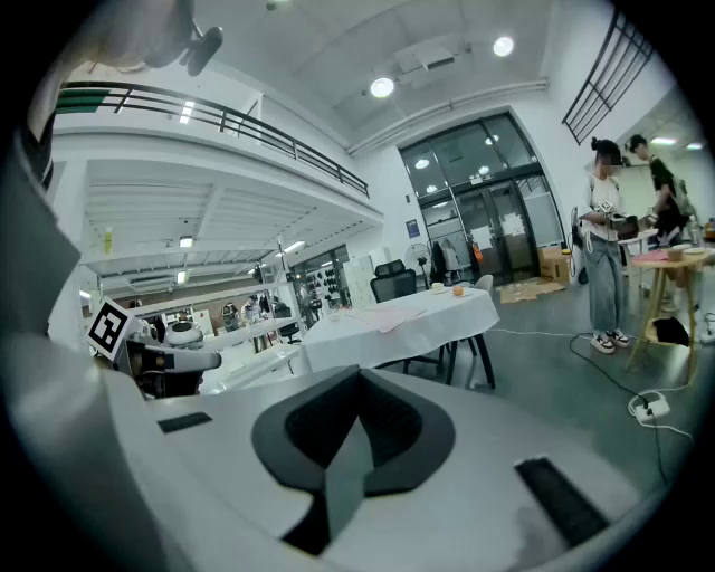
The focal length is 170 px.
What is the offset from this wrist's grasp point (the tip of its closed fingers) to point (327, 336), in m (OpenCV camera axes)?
(-0.156, 0.265, 0.792)

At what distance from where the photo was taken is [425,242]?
4.16 m

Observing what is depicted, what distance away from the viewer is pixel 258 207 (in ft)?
8.53

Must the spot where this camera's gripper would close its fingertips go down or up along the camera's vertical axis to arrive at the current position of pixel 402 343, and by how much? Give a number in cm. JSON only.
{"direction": "down", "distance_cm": 28.2}

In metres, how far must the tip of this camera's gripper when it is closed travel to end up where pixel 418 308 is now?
0.98

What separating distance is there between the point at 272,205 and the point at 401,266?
2498 mm

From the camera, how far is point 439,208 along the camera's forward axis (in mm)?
4065

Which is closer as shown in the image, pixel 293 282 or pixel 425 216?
pixel 293 282

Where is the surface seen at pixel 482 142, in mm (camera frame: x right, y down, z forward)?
(3379, -3714, 3153)

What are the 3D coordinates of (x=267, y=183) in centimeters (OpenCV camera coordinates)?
(-112.6, -120.3, 180.5)

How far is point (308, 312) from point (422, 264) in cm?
275.4

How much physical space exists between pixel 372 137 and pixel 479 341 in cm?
545.5

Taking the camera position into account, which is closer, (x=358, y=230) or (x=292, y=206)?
(x=292, y=206)

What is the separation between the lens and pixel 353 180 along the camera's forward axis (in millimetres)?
4152

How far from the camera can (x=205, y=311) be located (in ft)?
14.90

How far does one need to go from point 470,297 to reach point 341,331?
0.80 meters

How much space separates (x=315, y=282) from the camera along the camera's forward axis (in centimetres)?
616.4

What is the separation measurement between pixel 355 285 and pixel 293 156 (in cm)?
356.4

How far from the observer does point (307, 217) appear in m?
3.57

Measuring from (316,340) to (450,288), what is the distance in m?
1.10

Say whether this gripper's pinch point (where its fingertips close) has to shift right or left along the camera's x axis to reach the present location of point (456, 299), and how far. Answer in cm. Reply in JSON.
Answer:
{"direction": "right", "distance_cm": 61.5}

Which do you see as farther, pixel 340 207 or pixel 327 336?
pixel 340 207

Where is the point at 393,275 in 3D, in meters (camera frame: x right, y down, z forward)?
(0.420, -0.047, 1.906)

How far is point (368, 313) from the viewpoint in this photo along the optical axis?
1225 millimetres

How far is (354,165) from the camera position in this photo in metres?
4.69

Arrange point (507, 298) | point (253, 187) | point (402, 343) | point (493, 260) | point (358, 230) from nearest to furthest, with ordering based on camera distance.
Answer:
point (402, 343), point (253, 187), point (507, 298), point (493, 260), point (358, 230)

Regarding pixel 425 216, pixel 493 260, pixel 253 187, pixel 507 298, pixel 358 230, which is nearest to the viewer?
pixel 253 187
